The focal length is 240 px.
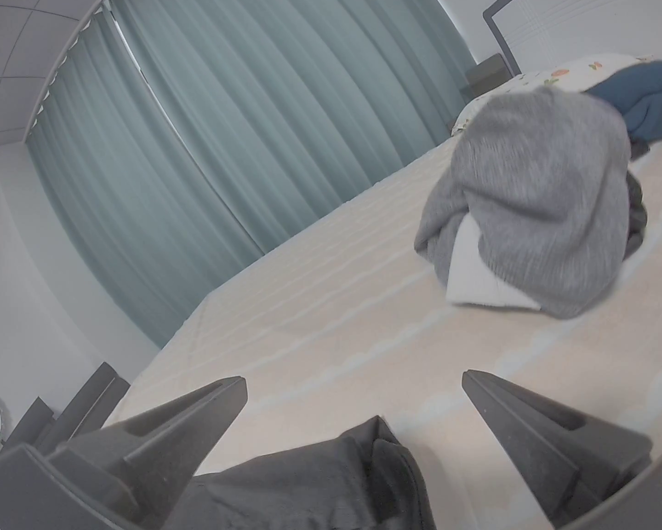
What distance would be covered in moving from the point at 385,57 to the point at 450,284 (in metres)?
1.403

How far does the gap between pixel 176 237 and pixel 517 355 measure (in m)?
1.835

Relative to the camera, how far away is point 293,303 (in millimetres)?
423

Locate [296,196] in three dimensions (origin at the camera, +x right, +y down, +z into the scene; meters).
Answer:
(-0.195, -0.383, 1.310)

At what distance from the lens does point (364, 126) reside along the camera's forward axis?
114.5 centimetres

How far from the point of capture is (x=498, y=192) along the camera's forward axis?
146 mm

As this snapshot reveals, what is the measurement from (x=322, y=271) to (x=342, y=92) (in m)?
1.101

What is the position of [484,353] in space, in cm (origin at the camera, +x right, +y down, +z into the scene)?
(10.6, 6.3, 14.1)

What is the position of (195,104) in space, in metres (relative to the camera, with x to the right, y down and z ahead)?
(-0.803, -0.917, 1.117)

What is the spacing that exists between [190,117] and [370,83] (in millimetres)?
1049

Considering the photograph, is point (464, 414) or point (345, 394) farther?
point (345, 394)

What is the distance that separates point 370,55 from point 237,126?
817 millimetres

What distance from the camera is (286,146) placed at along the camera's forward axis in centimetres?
120.6

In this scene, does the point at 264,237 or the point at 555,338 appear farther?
the point at 264,237

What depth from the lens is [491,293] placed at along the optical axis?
0.503ft

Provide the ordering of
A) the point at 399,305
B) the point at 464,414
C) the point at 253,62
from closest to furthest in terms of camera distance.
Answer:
the point at 464,414 < the point at 399,305 < the point at 253,62

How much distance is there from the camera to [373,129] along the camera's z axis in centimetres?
114.8

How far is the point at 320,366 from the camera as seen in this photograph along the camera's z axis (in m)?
0.239

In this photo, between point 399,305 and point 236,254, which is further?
point 236,254

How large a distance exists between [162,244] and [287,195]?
102.6 centimetres

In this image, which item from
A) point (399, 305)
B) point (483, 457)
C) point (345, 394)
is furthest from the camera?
point (399, 305)

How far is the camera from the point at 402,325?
0.712ft

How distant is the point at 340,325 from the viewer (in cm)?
28.1
